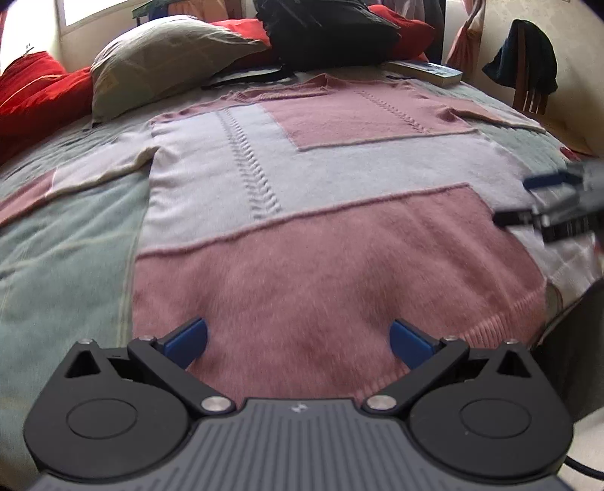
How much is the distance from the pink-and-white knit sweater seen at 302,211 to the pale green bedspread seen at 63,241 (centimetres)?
My estimate is 22.6cm.

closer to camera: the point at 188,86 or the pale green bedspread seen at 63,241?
The pale green bedspread seen at 63,241.

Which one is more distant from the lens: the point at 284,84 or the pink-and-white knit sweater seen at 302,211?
The point at 284,84 is farther.

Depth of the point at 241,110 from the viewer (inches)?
14.5in, roughly.

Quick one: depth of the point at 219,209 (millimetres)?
Maybe 209mm.

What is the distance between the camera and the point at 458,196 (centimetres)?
Roughly 22.1cm from the viewpoint.

